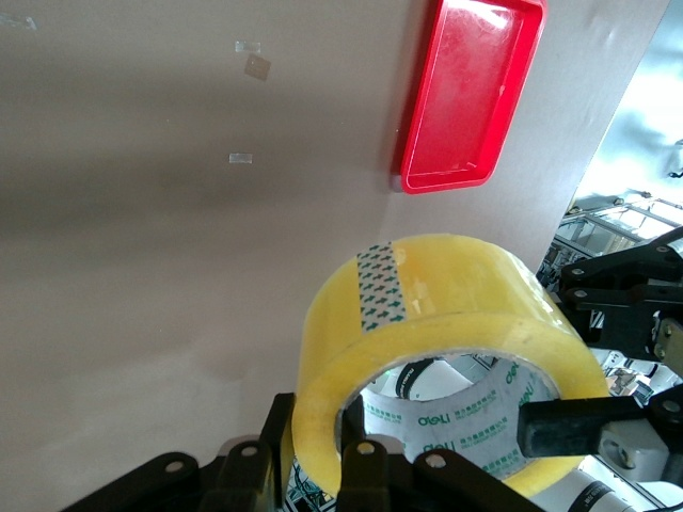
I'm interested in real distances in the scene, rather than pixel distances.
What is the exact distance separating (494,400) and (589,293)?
6.6 cm

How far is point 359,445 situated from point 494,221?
999 mm

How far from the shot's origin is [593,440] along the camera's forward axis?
14.0cm

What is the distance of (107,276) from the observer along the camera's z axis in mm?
513

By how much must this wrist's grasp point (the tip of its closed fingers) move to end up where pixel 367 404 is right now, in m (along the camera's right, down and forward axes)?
(0.021, 0.004, 0.027)

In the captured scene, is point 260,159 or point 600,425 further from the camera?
point 260,159

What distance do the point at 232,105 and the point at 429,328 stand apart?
0.464 m

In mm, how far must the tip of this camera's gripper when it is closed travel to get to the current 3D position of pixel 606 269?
156

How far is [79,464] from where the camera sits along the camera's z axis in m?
0.633

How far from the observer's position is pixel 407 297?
0.125 metres

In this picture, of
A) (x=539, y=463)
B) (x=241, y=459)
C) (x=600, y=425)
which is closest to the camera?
(x=241, y=459)

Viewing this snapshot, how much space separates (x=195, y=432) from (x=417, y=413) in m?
0.689

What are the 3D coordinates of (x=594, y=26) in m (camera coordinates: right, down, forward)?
(0.533, -0.500, 0.874)

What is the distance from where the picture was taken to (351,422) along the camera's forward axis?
0.135m

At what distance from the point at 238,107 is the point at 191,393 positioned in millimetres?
475

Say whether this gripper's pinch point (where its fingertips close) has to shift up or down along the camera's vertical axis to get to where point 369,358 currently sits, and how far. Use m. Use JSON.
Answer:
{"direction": "up", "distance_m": 0.033}

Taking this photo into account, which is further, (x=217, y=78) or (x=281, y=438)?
(x=217, y=78)

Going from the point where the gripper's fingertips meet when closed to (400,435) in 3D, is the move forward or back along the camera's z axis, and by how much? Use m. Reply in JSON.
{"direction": "forward", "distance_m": 0.020}

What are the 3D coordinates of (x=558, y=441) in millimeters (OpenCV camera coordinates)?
(73, 62, 141)

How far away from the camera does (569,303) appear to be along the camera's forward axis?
0.188 metres

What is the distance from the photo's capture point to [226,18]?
44.9cm

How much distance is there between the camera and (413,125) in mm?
666

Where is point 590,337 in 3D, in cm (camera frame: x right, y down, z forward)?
(11.3, 3.5, 18.8)

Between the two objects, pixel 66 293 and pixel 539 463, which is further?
pixel 66 293

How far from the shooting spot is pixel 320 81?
1.823 feet

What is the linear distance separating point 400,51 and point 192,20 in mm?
306

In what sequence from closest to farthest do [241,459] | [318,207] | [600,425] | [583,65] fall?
1. [241,459]
2. [600,425]
3. [318,207]
4. [583,65]
